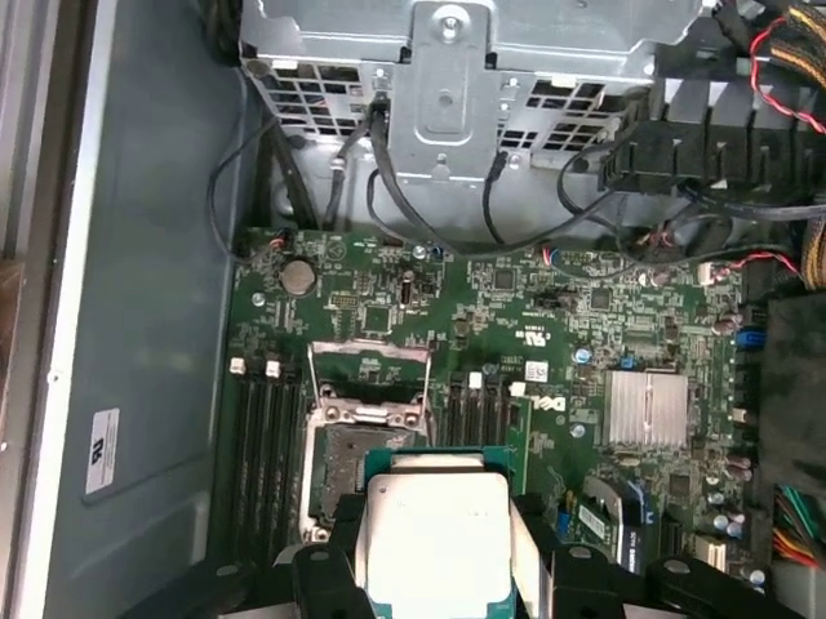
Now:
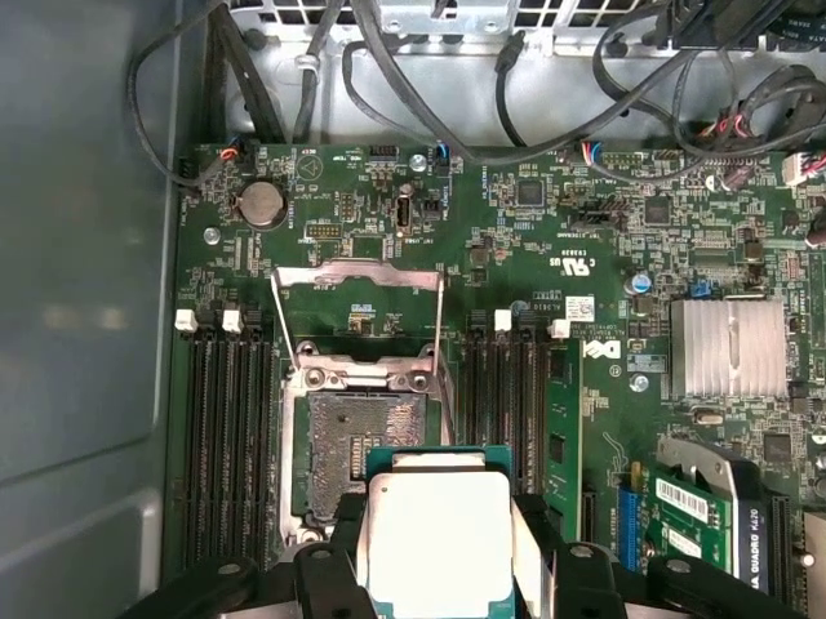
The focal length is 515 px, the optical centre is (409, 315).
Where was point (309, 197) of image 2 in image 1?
[334, 274]
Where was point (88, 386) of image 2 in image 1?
[173, 418]
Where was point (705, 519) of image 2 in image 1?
[602, 536]
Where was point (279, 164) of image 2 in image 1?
[312, 246]
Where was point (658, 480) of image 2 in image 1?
[581, 506]
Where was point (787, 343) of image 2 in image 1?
[692, 406]
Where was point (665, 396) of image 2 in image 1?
[596, 442]
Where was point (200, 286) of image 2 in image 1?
[247, 338]
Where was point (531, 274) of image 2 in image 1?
[500, 342]
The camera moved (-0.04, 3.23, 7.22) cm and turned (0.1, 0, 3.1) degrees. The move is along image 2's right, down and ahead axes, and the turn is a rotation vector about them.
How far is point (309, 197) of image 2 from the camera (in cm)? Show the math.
Match in image 1: (334, 274)
Lens distortion: small
Without the rotation = (334, 274) rotated by (-0.1, 0, -3.1) degrees = (332, 279)
Parallax in y = 279 - 197 = 82 px
Pixels from centre = 279 - 315 = -36 px
Depth = (focal length · move down - pixels from centre · move ahead) / parallax = (515 · 3.23 - (-36) · 7.22) / 82 = (1663.45 - (-259.92)) / 82 = 1923.37 / 82 = 23.5 cm
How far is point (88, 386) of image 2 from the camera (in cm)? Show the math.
Match in image 1: (173, 418)
Lens distortion: small
Without the rotation = (173, 418) rotated by (-0.1, 0, -3.1) degrees = (179, 432)
Parallax in x = 179 - 88 = 91 px
Pixels from centre = 179 - 409 = -230 px
Depth = (focal length · move right - pixels from centre · move ahead) / parallax = (515 · (-0.04) - (-230) · 7.22) / 91 = (-20.6 - (-1660.6)) / 91 = 1640 / 91 = 18.0 cm
